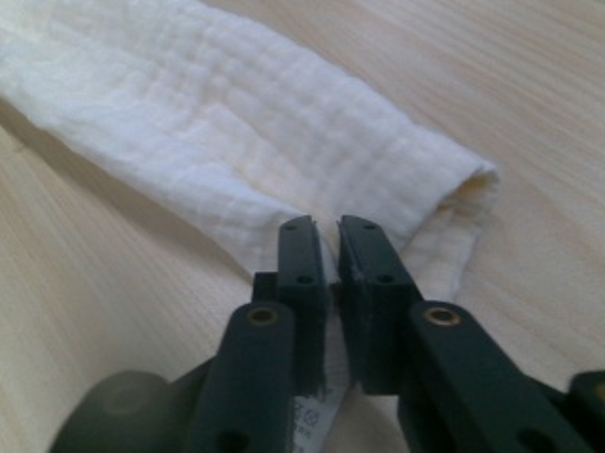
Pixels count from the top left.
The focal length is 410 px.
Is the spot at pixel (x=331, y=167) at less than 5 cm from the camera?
No.
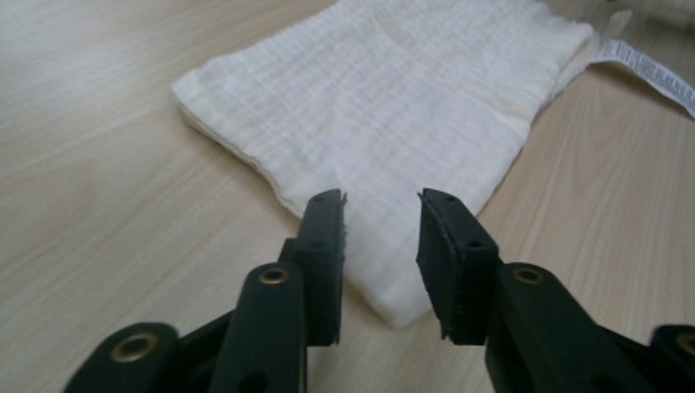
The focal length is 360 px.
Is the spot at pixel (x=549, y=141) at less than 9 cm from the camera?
No.
